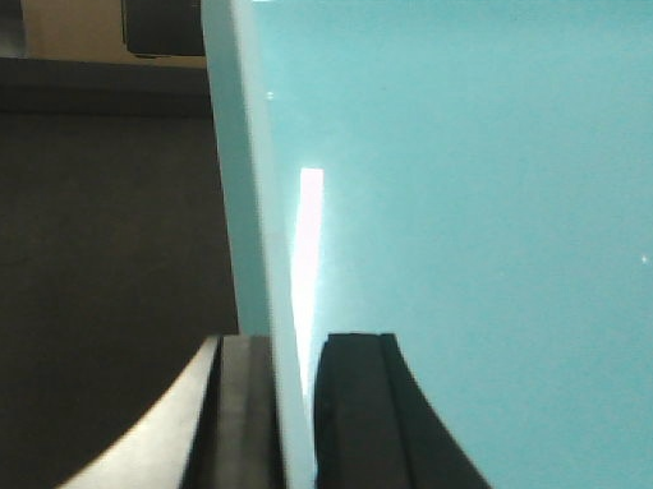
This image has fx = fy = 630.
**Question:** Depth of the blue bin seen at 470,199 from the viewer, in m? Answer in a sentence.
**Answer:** The blue bin seen at 470,199 sits 0.23 metres from the camera.

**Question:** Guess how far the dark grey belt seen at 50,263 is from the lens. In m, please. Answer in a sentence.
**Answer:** As far as I can tell, the dark grey belt seen at 50,263 is 0.65 metres from the camera.

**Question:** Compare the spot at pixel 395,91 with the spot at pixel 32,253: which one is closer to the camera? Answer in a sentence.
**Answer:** In this photo, of the spot at pixel 395,91 and the spot at pixel 32,253, the one closer to the camera is the spot at pixel 395,91.

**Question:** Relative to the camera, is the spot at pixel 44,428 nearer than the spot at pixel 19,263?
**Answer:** Yes.

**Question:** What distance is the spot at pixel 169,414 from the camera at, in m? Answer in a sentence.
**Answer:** In camera coordinates, the spot at pixel 169,414 has a depth of 0.09 metres.

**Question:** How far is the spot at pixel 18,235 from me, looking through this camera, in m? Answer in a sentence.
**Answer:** The spot at pixel 18,235 sits 0.67 metres from the camera.

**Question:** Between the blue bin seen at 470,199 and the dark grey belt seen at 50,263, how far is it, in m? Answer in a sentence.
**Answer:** From the dark grey belt seen at 50,263 to the blue bin seen at 470,199 it is 0.54 metres.

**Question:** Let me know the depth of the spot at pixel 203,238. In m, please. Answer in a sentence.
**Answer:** From the lens, the spot at pixel 203,238 is about 0.71 metres away.

